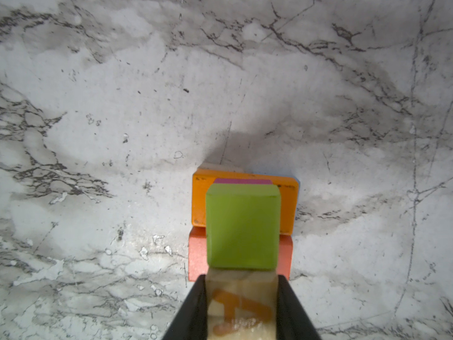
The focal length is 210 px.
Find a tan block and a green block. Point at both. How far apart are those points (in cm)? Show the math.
Tan block: at (242, 292), depth ≈ 8.2 cm
Green block: at (242, 206), depth ≈ 8.2 cm
Offset in the image plane ≈ 3.2 cm
Depth offset = 8.2 - 8.2 = 0.0 cm
Distance = √(offset in the image plane² + depth offset²) = √(3.2² + 0.0²) = 3.2 cm
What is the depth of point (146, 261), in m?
0.15
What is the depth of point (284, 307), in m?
0.07
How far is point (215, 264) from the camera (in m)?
0.09
